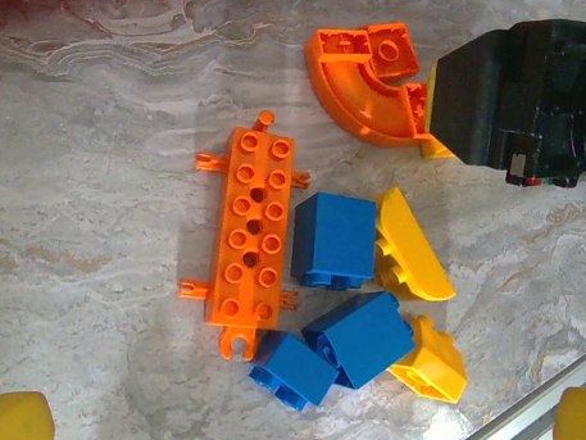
From where the picture was taken, the loose legos near (251, 231) is about ten inches away.
Pixel (28, 341) lies at roughly nine inches from the camera.
The straight-line distance between the loose legos near (251, 231) and pixel (62, 16) is six inches.
From where the picture was taken, pixel (62, 16) is about ten inches away.
From the viewpoint of this photo, pixel (237, 153) is ten inches away.
Comparing how far pixel (272, 150) and pixel (508, 8) are from the camera, the farther is pixel (508, 8).
